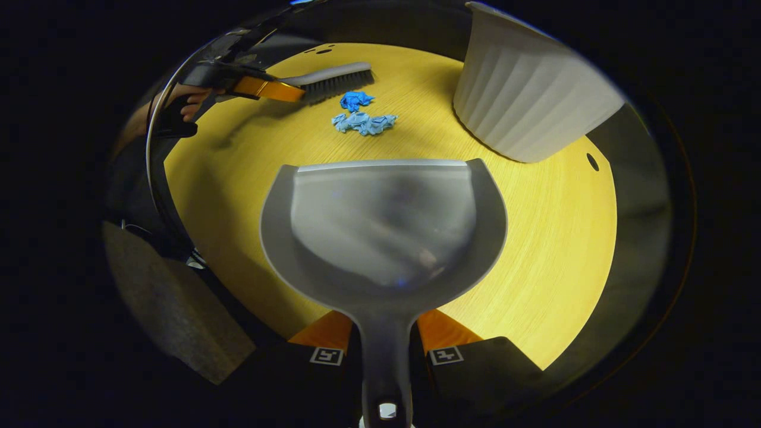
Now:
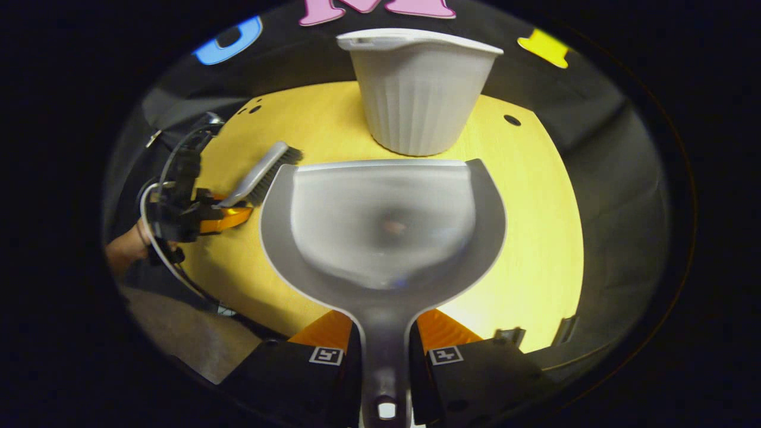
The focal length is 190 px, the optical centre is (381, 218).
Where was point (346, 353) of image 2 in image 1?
on the gripper
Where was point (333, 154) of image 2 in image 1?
[400, 112]
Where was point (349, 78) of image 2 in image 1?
[440, 51]
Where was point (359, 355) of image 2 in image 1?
on the gripper
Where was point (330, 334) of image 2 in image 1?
on the gripper
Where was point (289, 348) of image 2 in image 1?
on the gripper
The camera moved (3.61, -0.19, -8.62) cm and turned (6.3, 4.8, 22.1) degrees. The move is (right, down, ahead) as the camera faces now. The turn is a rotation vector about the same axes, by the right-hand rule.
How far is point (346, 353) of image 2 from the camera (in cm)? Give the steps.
Match in image 1: it moves with the camera, so can't triangulate
Estimated depth ≈ 7.0 cm
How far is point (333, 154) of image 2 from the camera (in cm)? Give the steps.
Match in image 1: (400, 112)
Lens distortion: too large to triangulate
Estimated depth ≈ 34.1 cm
